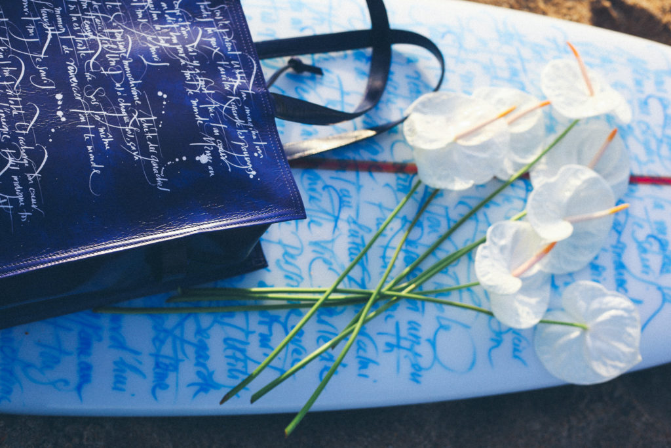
1. Is the white anthurium flower at (x=572, y=218) small enough across to fit a 150 mm opening?
[A] No
[B] Yes
[B]
2. Find the distance between the white anthurium flower at (x=572, y=218) and the camera.
[A] 598 mm
[B] 289 mm
[A]
3. Give your best guess for how wide the white waxy petal at (x=447, y=144) is.
[A] 155 mm
[B] 93 mm
[B]
4. What distance is there between the white waxy petal at (x=447, y=144) and the white anthurium flower at (x=572, y=218)?
[A] 281 mm
[B] 132 mm
[B]
5. How far is the white waxy petal at (x=447, y=144) from where the picture was taken?
[A] 1017 mm
[B] 606 mm
[B]
